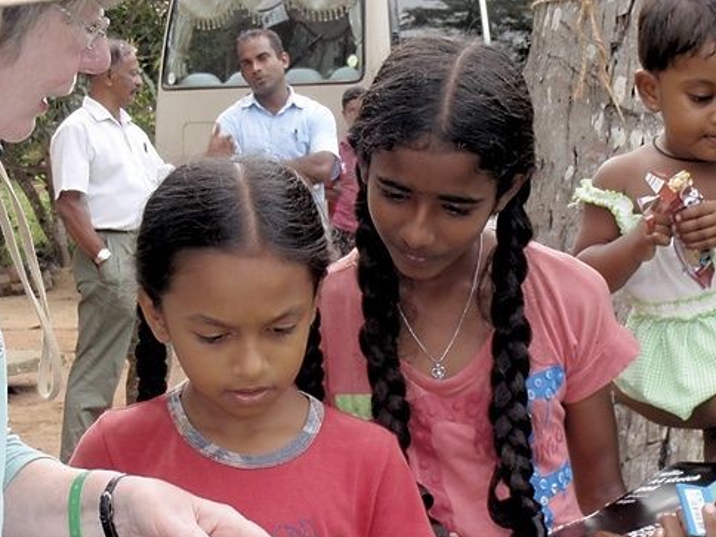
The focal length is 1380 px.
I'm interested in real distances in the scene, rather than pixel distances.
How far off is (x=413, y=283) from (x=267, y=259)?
1.12ft

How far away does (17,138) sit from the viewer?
186cm

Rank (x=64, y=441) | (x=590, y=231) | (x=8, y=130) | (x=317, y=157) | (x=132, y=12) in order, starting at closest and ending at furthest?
(x=8, y=130)
(x=590, y=231)
(x=64, y=441)
(x=317, y=157)
(x=132, y=12)

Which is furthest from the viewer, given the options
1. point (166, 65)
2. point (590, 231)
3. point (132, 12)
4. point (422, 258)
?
point (132, 12)

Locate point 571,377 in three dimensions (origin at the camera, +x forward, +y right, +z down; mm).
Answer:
(2285, 357, 183)

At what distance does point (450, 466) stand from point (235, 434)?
36 centimetres

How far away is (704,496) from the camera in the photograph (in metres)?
2.20

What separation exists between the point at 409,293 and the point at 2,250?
13716 mm

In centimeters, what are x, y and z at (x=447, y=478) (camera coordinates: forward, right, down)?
(225, 15, 35)

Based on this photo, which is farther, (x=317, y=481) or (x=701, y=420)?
(x=701, y=420)

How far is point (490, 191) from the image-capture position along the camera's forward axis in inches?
88.1

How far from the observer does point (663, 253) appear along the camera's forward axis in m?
2.60

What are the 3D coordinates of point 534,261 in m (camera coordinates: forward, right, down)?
(2.34, 0.30, -0.01)

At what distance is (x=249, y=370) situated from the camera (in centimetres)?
205

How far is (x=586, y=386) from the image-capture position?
2285mm

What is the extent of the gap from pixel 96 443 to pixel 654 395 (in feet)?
3.26

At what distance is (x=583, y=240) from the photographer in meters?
2.66

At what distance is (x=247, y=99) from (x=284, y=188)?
23.3ft

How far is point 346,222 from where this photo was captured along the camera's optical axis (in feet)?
30.7

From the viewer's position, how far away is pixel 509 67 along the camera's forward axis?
236 cm

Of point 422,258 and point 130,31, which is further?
point 130,31

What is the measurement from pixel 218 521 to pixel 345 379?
0.45m

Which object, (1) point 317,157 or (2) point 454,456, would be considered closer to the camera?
(2) point 454,456
